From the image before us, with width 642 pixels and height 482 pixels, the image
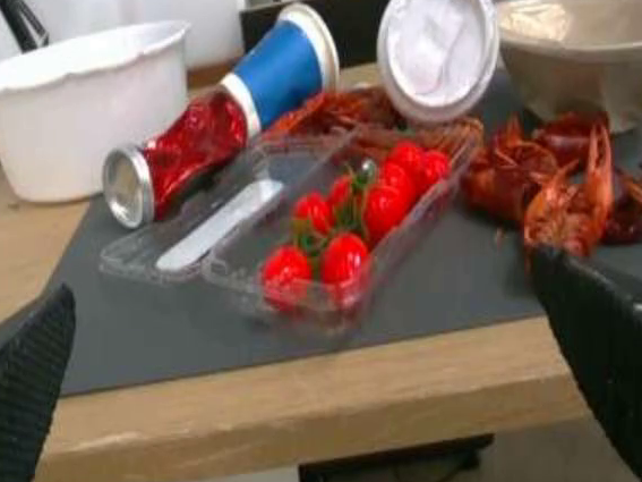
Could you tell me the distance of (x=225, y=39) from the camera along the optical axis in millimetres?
772

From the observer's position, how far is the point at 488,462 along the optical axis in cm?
122.3

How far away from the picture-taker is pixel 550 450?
1243 millimetres

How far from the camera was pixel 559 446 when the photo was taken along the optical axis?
124.6 centimetres

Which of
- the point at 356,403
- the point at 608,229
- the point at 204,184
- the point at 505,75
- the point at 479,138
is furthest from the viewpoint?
the point at 505,75

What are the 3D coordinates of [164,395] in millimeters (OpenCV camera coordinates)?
(-74, 56, 256)

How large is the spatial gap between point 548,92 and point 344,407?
28.0 cm

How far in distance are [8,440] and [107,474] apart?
0.165m

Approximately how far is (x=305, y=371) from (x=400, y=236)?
70 mm

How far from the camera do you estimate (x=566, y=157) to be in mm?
384

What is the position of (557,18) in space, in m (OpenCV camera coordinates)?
(0.216, -0.153, 0.531)

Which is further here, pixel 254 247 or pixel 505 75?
pixel 505 75

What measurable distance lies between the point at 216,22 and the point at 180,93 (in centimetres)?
29.2

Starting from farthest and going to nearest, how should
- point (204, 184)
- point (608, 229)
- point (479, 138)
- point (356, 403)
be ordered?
point (204, 184), point (479, 138), point (608, 229), point (356, 403)

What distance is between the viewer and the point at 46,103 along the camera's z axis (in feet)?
1.391

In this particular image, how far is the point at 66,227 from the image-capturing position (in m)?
0.431

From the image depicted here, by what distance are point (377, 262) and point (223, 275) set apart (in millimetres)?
81

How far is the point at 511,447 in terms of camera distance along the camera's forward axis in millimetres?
1258

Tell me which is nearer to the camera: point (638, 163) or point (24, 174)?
point (638, 163)

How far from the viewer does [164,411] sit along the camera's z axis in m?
0.247

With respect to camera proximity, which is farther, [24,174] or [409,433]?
[24,174]

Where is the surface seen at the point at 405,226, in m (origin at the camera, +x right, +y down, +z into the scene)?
(0.043, -0.005, 0.289)

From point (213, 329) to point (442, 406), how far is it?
0.396 feet
